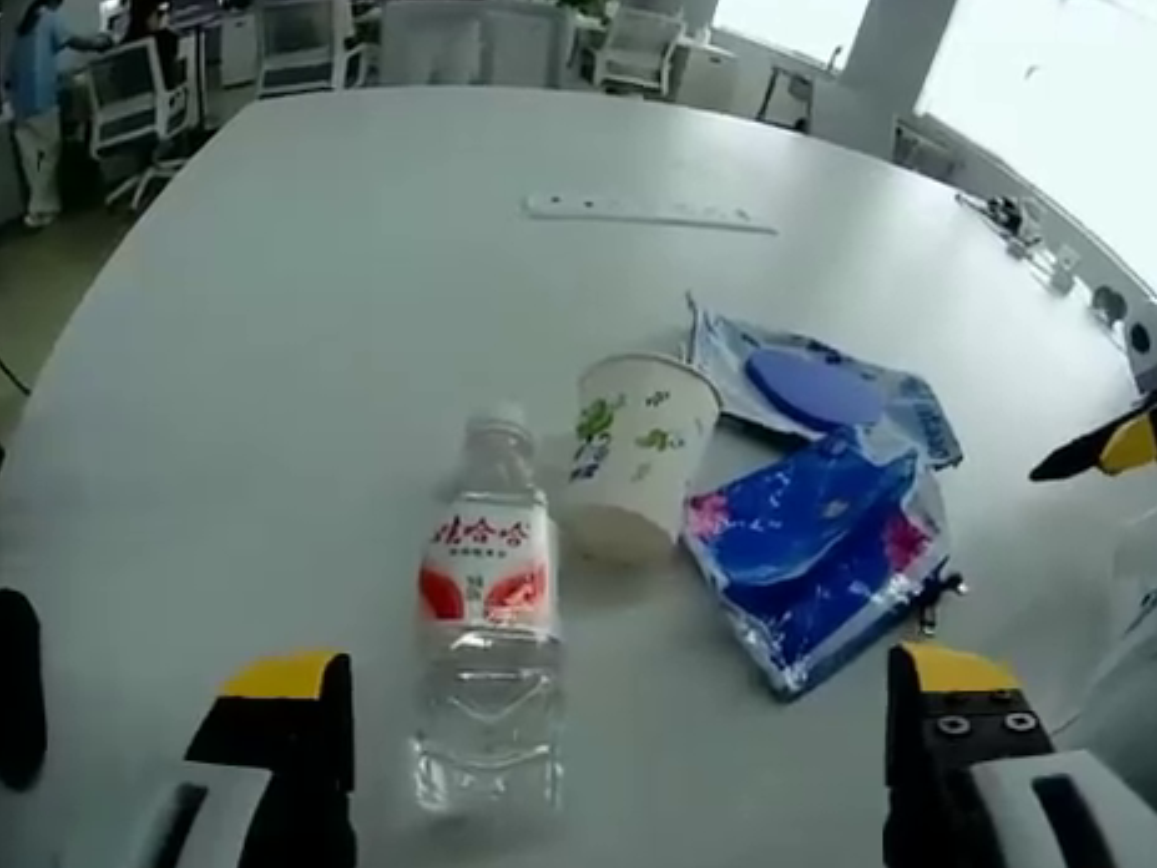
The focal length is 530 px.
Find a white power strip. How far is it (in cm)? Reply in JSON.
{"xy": [539, 205], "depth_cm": 48.5}
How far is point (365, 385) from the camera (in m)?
0.286
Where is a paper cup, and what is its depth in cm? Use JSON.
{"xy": [644, 425], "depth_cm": 22.4}
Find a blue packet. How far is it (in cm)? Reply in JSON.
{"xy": [816, 549], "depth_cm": 22.8}
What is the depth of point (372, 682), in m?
0.180
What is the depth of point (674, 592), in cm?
24.2
